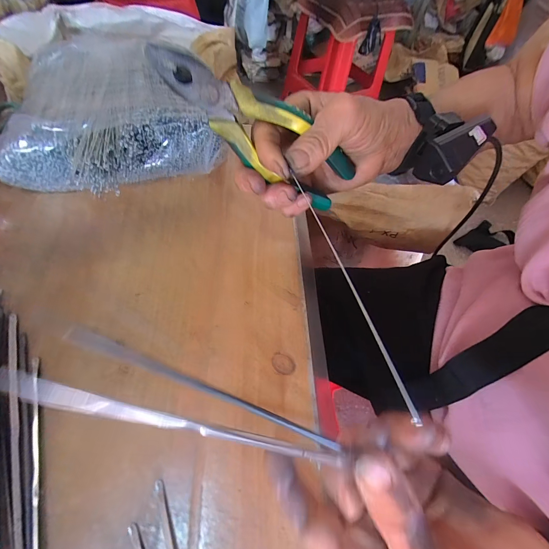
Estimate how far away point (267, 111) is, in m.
0.180
